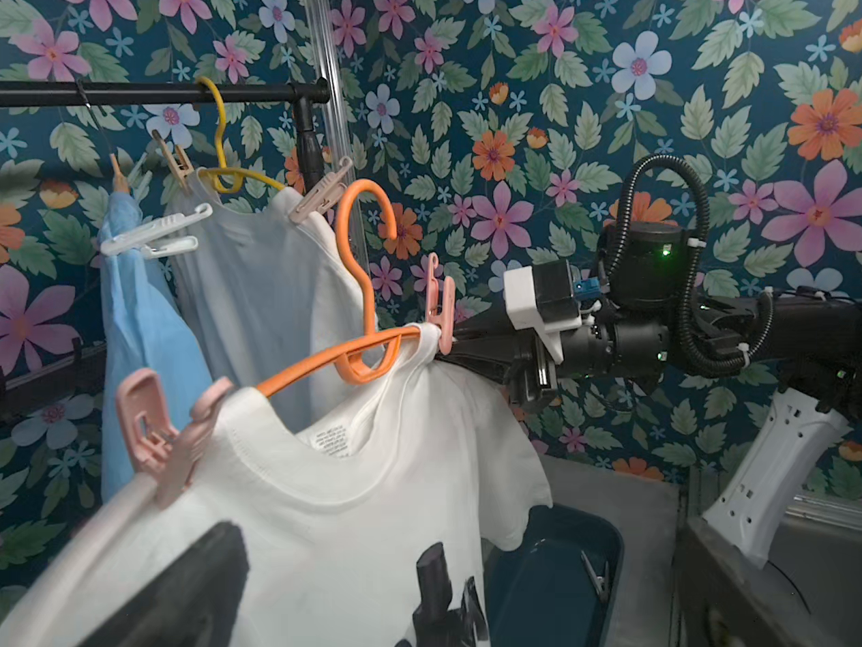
Relative to my fingers, the white clothespin at 146,234 is on my left.
The TCP must translate sideways to align with the t-shirt at 414,473, by 1.5 inches to the left.
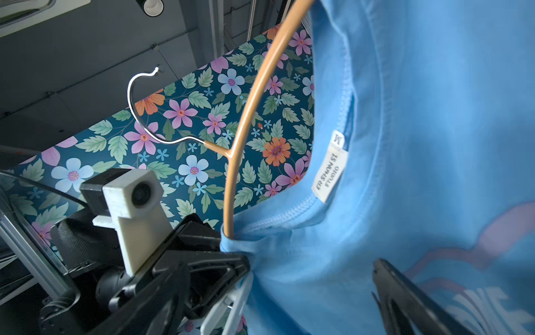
Relative to my fingers, the white clothespin at 236,296 is on my left.
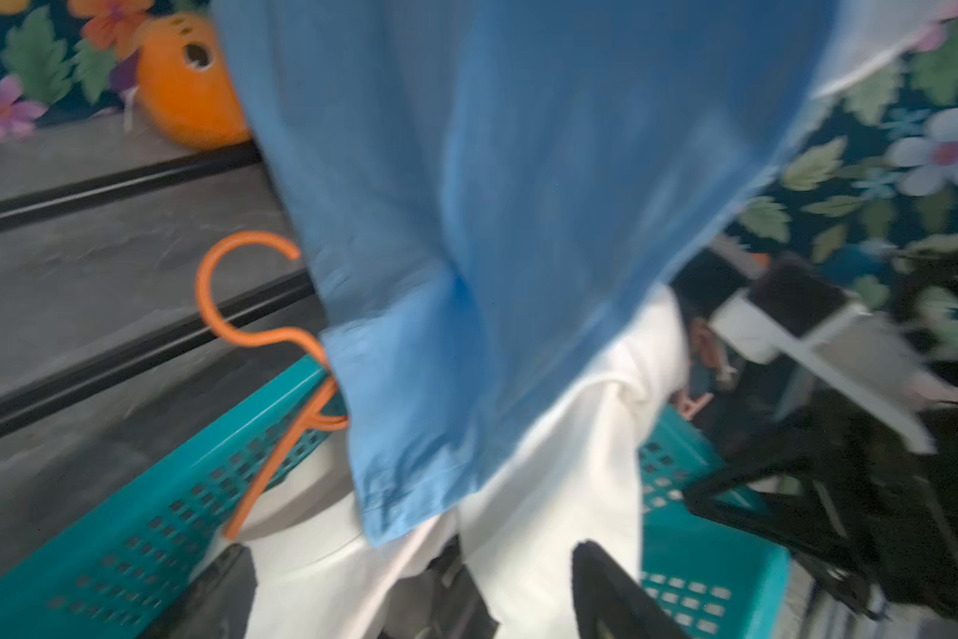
Relative to my fingers, the teal basket at 46,627 is on my left.
